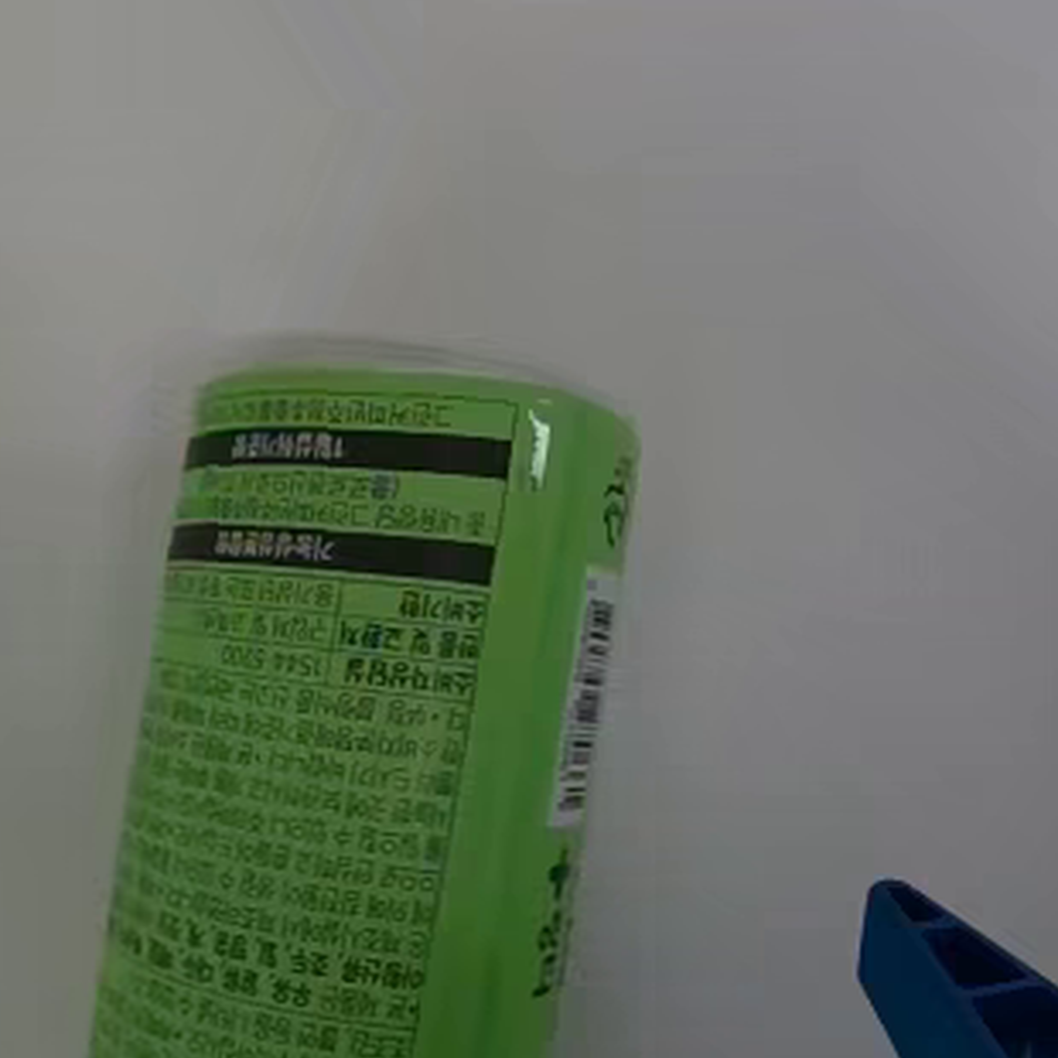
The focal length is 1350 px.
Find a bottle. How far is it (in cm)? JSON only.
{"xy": [370, 1025], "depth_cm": 15.8}
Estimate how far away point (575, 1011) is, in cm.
21.0
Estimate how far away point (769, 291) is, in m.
0.222
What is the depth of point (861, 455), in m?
0.218
